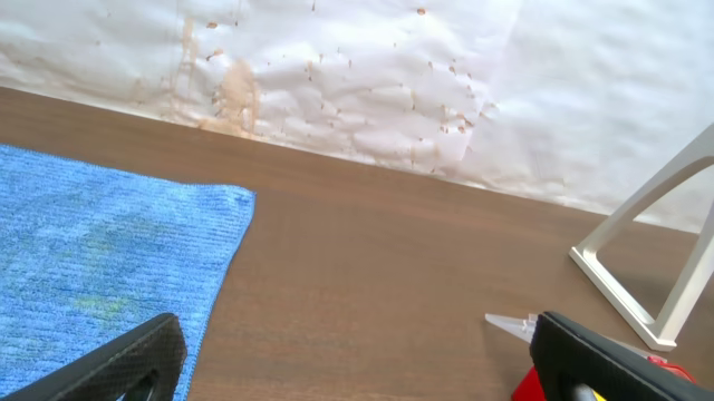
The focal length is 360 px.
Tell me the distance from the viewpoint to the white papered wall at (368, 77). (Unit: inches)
22.1 in
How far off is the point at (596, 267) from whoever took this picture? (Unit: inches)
18.9 in
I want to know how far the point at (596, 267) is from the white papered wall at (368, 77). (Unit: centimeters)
41.9 cm
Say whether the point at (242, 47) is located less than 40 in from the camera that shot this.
yes
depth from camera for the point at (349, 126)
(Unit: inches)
23.4 in
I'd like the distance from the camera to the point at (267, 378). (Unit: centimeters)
25.2 cm
